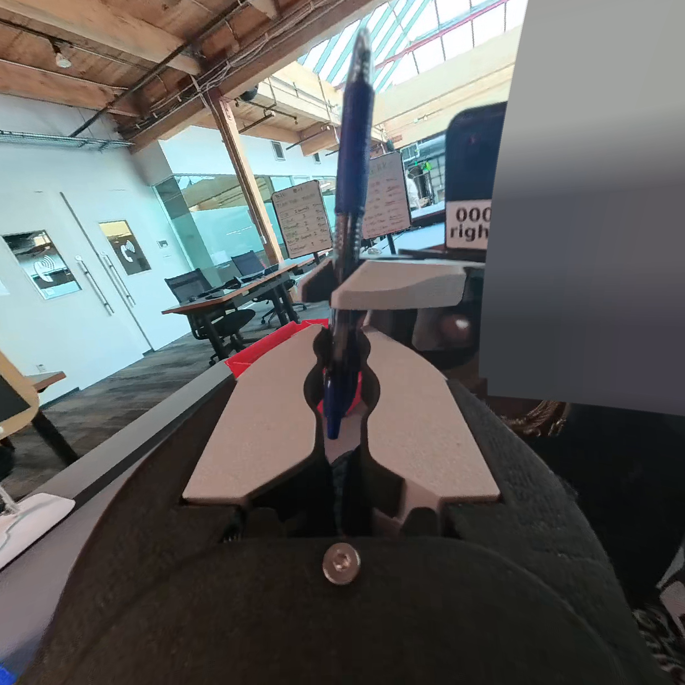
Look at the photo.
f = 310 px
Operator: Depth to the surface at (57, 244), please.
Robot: I'd estimate 407.9 centimeters.
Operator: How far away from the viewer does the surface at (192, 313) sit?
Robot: 271.4 centimeters, roughly.
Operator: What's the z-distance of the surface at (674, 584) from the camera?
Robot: Looks like 18.7 centimeters.
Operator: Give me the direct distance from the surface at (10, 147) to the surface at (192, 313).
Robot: I get 351.8 centimeters.
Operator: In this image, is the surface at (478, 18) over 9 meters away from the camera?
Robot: No
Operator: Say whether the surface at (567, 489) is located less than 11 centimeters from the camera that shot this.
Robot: No
